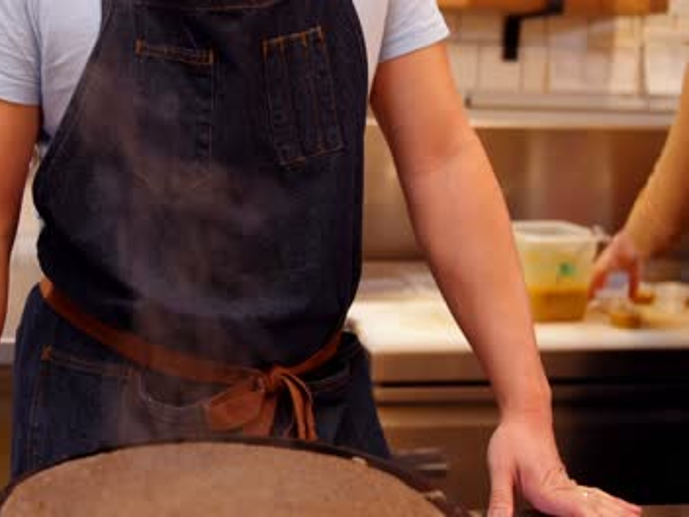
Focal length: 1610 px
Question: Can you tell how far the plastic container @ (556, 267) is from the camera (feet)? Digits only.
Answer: 10

